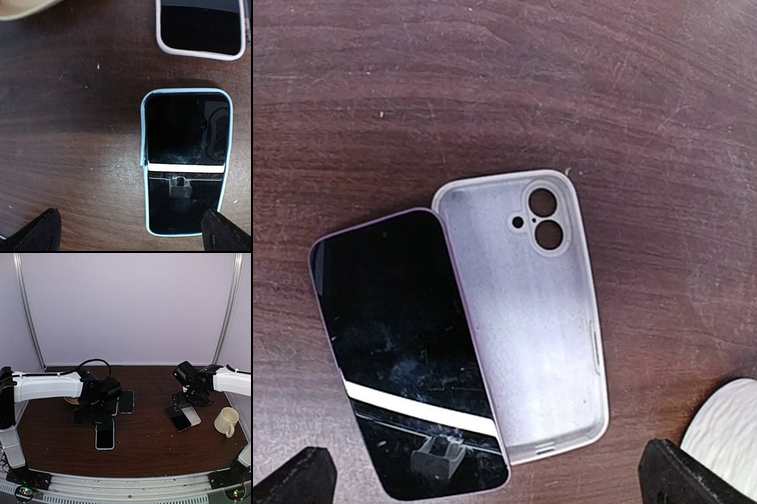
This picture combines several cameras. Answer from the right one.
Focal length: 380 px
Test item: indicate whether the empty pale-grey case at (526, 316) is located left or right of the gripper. Right.
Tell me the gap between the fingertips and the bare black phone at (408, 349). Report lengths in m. 0.090m.
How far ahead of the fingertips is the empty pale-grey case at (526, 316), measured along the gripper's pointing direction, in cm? 10.6cm.
